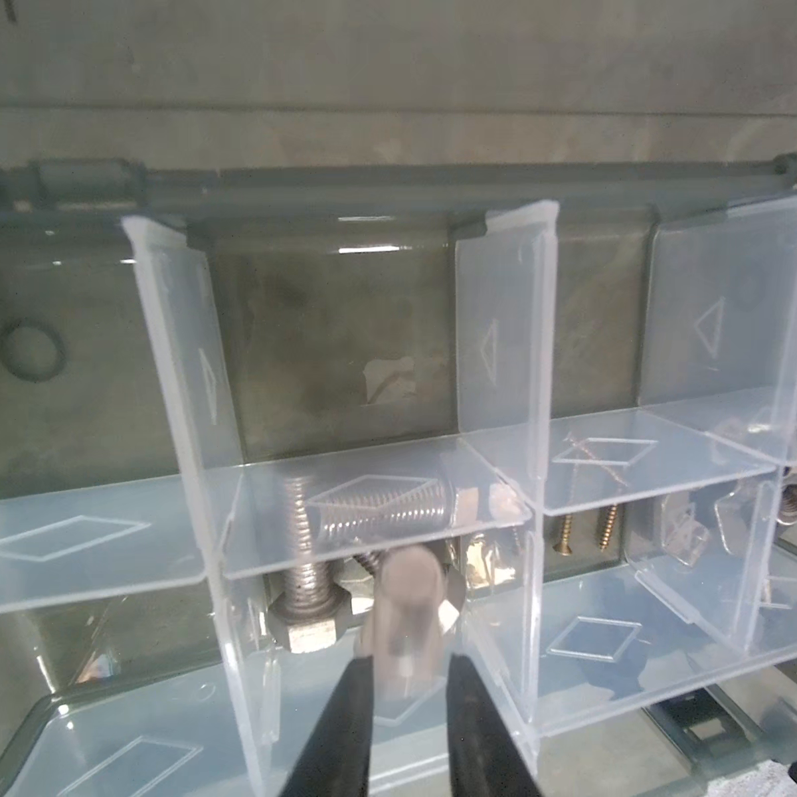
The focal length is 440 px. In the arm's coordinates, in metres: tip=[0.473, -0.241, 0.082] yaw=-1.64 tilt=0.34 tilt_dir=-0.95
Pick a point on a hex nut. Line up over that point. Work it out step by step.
Hex nut: pixel (306, 635)
Where the gripper would land: (355, 529)
Error right in the picture: about -0.019 m
Error up in the picture: about -0.018 m
Picture right, in the arm's axes = (cos(yaw), sin(yaw)) = (cos(-1.64), sin(-1.64)) = (-0.069, -0.998)
Picture up, in the arm's axes = (-sin(yaw), cos(yaw)) = (0.998, -0.069)
Move = error right * picture right + error up * picture up = -0.019 * (-0.069, -0.998) + (-0.018) * (0.998, -0.069) = (-0.017, 0.020) m
Goal = tip + move = (0.473, -0.241) + (-0.017, 0.020) = (0.456, -0.221) m
Distance to move = sqrt((-0.017)^2 + 0.020^2) = 0.026 m
Lined up before the move (within 0.02 m)? 0.026 >= 0.02, so no
